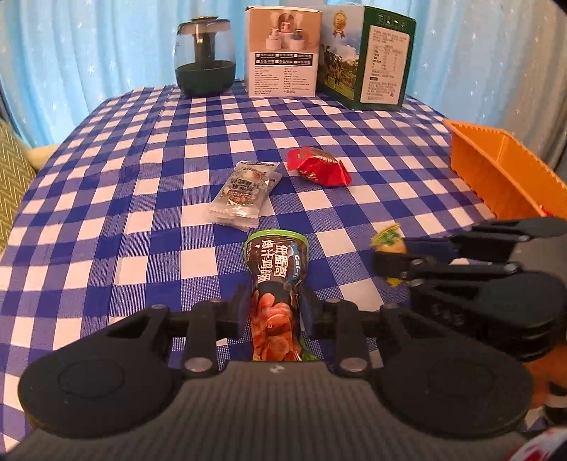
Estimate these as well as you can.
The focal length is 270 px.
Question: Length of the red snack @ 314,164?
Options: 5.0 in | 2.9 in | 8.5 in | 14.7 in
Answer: 2.9 in

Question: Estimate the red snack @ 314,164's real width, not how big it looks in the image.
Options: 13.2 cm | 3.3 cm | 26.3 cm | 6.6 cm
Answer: 3.3 cm

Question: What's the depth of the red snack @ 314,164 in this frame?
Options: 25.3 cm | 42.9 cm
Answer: 25.3 cm

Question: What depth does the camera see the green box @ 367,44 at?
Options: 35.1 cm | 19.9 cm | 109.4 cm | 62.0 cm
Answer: 35.1 cm

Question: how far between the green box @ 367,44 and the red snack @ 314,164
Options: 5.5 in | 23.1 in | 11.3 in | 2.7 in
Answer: 11.3 in

